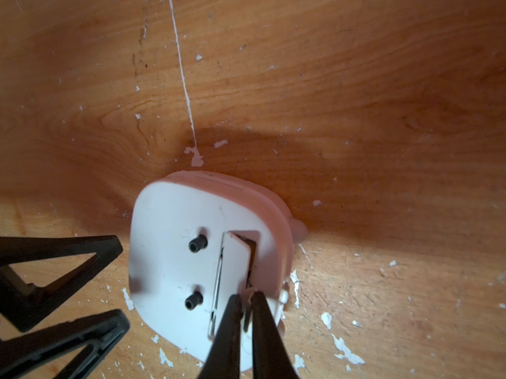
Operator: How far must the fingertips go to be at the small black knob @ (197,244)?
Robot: 0.034 meters.
